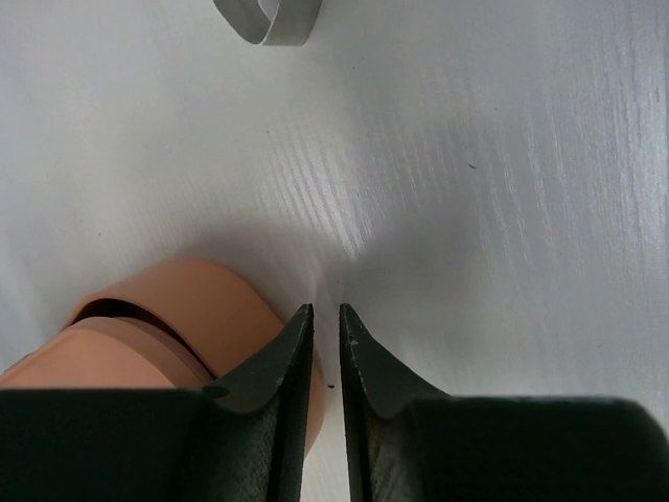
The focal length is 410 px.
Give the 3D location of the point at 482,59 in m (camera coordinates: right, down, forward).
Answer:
(0.038, -0.050, 0.103)

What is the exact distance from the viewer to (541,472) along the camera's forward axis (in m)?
0.03

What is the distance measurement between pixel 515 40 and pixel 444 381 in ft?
0.35

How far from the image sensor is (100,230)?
19.2 cm

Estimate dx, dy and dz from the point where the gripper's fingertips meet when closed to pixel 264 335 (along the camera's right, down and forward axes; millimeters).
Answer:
(-22, 10, 6)

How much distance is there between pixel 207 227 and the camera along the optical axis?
16.4 centimetres

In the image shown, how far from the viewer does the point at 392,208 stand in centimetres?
12.9

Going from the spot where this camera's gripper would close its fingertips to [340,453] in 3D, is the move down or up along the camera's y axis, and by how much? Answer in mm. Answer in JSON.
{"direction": "down", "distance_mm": 69}

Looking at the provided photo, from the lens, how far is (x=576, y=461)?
0.03 metres

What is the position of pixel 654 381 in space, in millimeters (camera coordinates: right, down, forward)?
(92, 36, 116)

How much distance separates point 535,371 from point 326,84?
0.11 metres

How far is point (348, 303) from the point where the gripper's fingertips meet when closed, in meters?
0.009

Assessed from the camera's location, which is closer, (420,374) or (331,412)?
(420,374)

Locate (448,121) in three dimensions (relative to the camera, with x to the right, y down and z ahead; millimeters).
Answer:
(32, -37, 112)

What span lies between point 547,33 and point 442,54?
0.03m

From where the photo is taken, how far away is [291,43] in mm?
115

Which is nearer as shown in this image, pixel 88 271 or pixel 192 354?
pixel 192 354

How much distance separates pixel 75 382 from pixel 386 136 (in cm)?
14.0

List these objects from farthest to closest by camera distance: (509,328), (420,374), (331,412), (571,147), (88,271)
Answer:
1. (88,271)
2. (331,412)
3. (420,374)
4. (509,328)
5. (571,147)

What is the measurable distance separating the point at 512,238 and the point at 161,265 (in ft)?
0.44

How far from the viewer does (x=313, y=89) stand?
0.409 feet

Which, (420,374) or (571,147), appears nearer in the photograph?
(571,147)

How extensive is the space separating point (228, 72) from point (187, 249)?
0.07 m

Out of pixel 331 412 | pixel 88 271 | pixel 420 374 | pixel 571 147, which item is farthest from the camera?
pixel 88 271

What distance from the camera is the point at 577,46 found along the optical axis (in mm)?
95

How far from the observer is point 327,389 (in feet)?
0.56

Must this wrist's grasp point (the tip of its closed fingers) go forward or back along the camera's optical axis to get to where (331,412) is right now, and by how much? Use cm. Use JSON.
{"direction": "forward", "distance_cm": 2.6}
